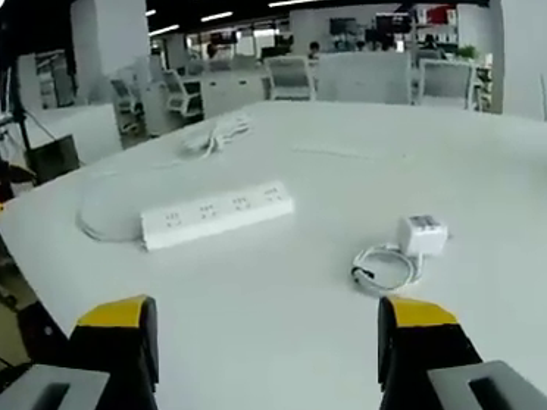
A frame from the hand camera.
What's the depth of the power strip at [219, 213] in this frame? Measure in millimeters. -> 389 mm
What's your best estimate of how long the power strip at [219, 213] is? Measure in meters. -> 0.196 m
